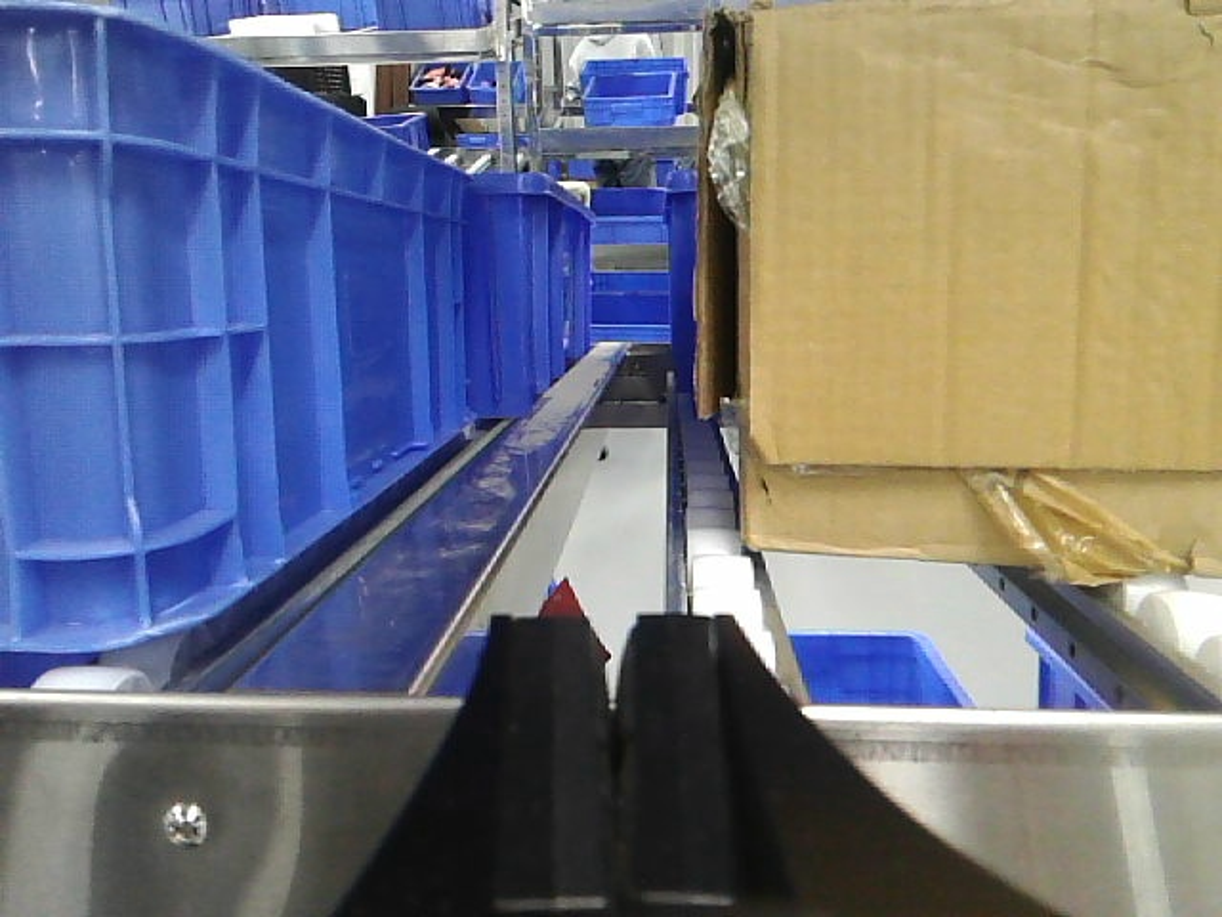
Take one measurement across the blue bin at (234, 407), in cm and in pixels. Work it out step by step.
Actual size ≈ 16.2 cm
Edge pixels: (234, 58), (234, 598)
Size in pixels = 598 − 58 = 540 px
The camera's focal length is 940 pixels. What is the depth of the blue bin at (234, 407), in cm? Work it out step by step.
Distance from the camera = focal length × actual size / size in pixels = 940 × 16.2 / 540 = 28.2 cm
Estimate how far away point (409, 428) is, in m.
0.494
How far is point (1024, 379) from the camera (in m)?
0.325
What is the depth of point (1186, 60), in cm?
30.1
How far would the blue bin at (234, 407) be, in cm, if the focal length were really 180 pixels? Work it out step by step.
Distance from the camera = focal length × actual size / size in pixels = 180 × 16.2 / 540 = 5.4 cm
